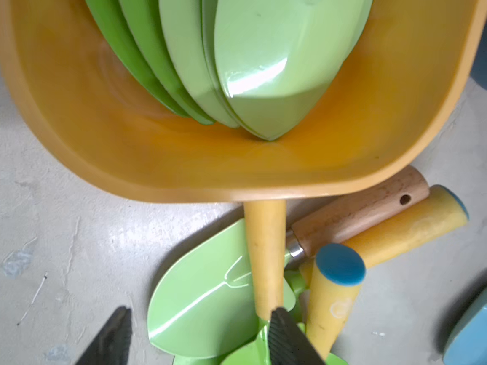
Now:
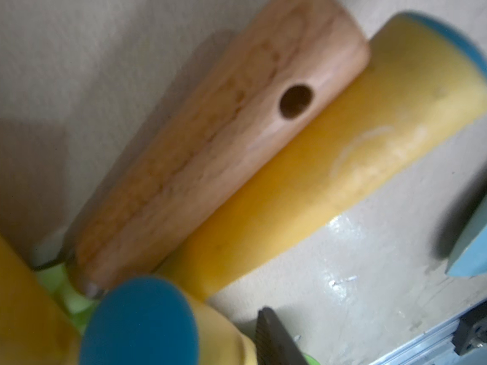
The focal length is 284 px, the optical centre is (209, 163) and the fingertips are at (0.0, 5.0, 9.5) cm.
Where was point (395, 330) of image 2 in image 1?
out of view
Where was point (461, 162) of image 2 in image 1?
[455, 274]
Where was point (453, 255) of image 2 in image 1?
[445, 349]
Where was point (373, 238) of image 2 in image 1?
[400, 307]
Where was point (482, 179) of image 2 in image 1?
[468, 295]
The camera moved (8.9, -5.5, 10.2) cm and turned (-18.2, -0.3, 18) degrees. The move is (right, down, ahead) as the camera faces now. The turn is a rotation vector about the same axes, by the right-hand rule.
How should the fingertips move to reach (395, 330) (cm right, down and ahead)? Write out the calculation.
Match in image 1: out of view, so can't triangulate
Depth by eye ≈ 22.1 cm
Right of the camera ≈ 14.6 cm
Down from the camera ≈ 12.3 cm
Offset = (right, down, depth) − fingertips = (14.6, 12.3, 22.1) − (0.0, 5.0, 9.5) = (14.6, 7.3, 12.6) cm
Between the fingers? no
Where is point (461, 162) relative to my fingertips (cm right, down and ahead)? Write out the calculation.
Match in image 1: (455, 274)
Lens distortion: small, but non-square pixels can throw off triangulation
Depth by eye ≈ 13.4 cm
Right of the camera = (x − centre x) × depth ÷ focal length = (461 − 209) × 13.4 ÷ 284 = 11.9 cm
Down from the camera = (y − centre y) × depth ÷ focal length = (162 − 163) × 13.4 ÷ 284 = 0.0 cm
Offset = (right, down, depth) − fingertips = (11.9, 0.0, 13.4) − (0.0, 5.0, 9.5) = (11.9, -5.0, 3.9) cm
Between the fingers? no
